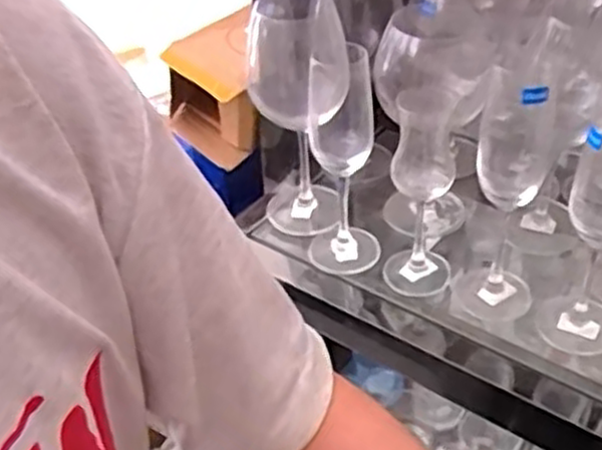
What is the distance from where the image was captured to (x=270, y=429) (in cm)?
39.1

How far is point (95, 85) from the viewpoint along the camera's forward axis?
29.4cm

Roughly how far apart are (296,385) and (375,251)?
330 millimetres

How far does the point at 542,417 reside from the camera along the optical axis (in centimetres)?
58.2

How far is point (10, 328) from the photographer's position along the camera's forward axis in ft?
0.829

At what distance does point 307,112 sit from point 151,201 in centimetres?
39.2

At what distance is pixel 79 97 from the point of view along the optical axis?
0.287 m

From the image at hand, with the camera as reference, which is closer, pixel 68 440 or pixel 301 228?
pixel 68 440

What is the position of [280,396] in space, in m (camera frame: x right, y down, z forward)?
(-0.011, 0.089, 0.389)

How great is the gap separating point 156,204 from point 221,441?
148 mm

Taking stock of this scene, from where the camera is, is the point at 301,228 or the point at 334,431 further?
the point at 301,228

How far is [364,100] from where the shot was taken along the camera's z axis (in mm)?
676

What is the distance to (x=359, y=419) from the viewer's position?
0.424 metres

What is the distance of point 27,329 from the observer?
258 millimetres

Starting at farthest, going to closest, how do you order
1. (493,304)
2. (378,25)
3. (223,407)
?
1. (378,25)
2. (493,304)
3. (223,407)

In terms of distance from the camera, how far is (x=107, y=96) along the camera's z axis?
299 mm

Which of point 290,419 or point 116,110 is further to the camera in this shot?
point 290,419

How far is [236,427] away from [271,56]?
0.426 m

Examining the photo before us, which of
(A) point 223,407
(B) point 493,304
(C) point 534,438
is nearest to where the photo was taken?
(A) point 223,407

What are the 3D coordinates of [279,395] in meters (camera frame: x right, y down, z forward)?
(-0.011, 0.089, 0.388)

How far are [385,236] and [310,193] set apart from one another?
0.302 feet

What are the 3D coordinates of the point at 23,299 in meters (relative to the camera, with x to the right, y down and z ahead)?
(-0.093, 0.025, 0.255)

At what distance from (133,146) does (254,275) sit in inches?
4.20
